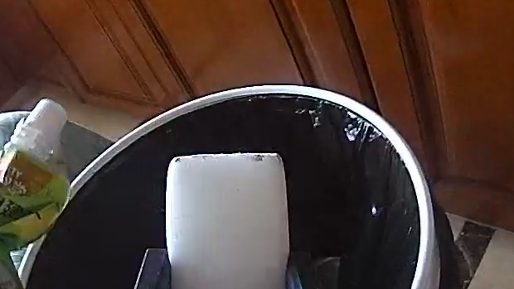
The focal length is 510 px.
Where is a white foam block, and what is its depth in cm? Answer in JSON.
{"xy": [228, 231], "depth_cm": 11.2}
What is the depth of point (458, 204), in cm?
63.5
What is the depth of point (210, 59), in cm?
77.1
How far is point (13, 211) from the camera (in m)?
0.19
